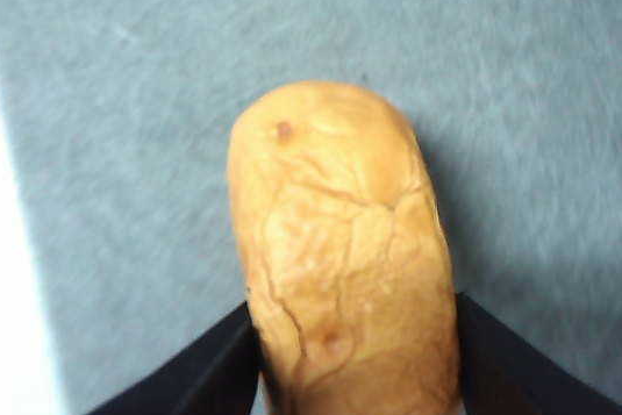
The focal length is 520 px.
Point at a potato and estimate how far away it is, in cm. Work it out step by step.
Position in the image: (343, 270)
Edge pixels: (246, 293), (449, 256)
Size in pixels = √((449 - 246)² + (293 - 256)²) = 206 px
Actual size ≈ 4.2 cm
Distance from the camera = focal length · actual size / size in pixels = 520 · 4.2 / 206 = 10.6 cm
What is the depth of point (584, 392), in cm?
8.0
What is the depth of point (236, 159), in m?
0.116
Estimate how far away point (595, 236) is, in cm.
15.4
